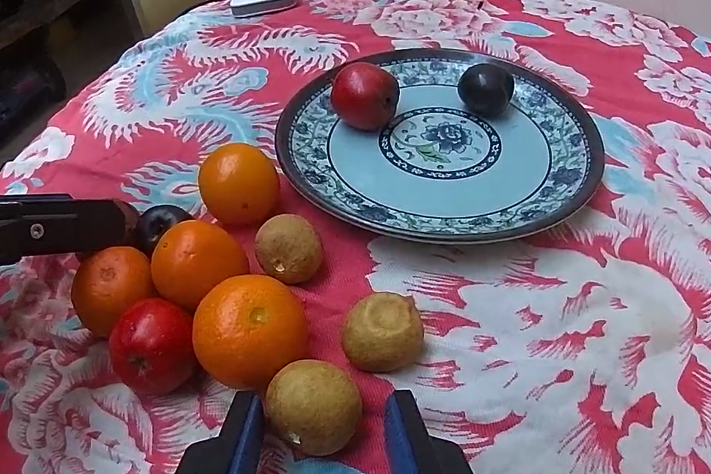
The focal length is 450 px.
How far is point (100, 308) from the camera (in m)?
0.140
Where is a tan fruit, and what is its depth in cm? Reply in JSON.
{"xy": [315, 406], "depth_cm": 11.0}
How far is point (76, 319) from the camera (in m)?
0.165
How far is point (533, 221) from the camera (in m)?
0.147
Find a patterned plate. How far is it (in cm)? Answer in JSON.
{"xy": [560, 195], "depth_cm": 15.9}
